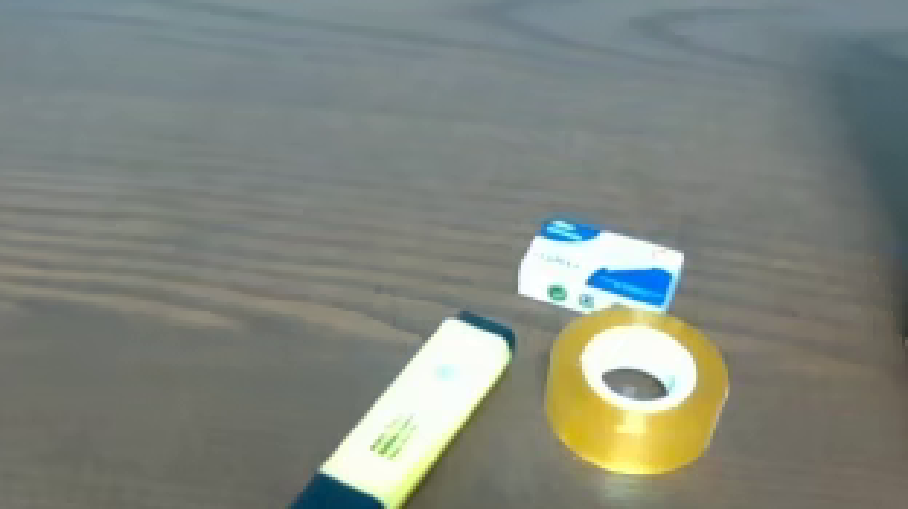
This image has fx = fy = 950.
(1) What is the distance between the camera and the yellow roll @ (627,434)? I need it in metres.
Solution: 0.281 metres
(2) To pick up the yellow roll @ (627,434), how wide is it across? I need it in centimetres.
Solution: 5.4 centimetres
